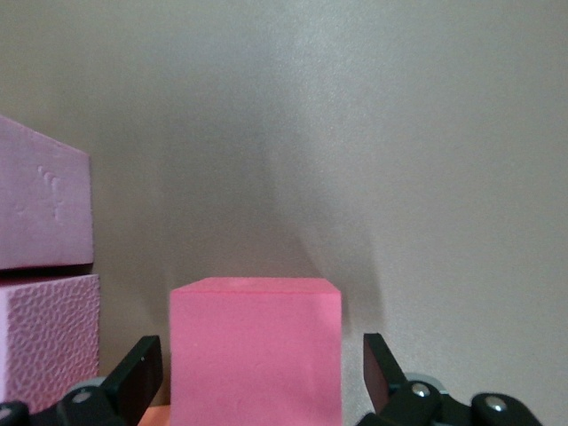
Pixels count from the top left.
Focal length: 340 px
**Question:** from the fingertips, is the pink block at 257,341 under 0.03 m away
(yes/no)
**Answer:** no

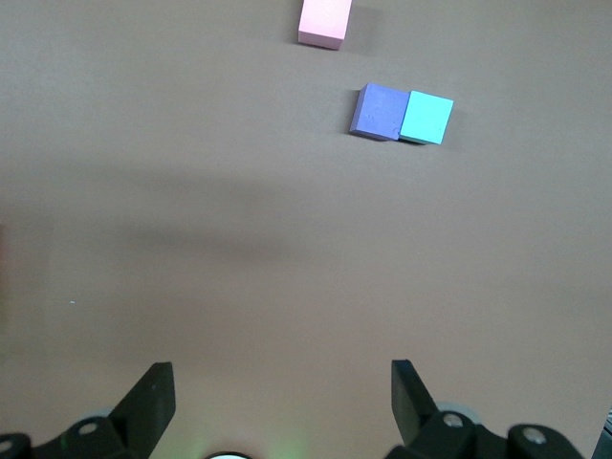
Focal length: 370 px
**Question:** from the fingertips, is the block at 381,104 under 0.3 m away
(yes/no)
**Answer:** no

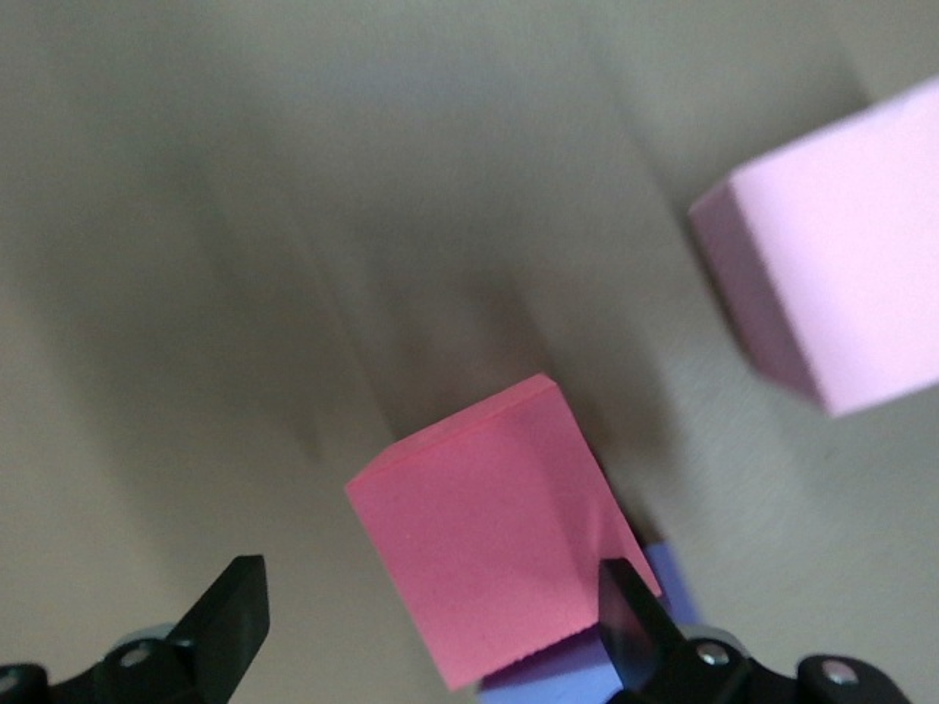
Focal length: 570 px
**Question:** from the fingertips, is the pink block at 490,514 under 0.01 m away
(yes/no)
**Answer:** no

